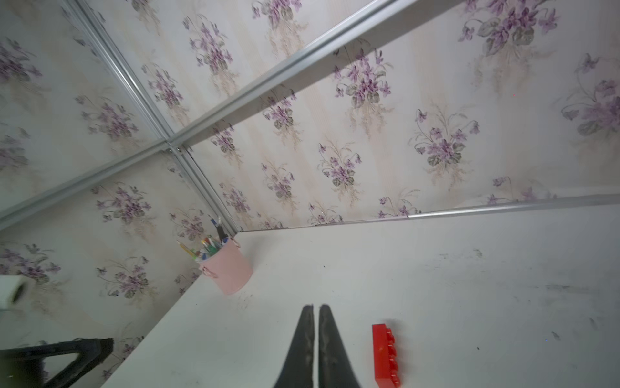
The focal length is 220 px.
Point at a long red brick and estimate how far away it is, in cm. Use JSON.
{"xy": [386, 355], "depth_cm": 27.9}
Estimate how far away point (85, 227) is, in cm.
57.3
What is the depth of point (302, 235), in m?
0.651
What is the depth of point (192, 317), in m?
0.557
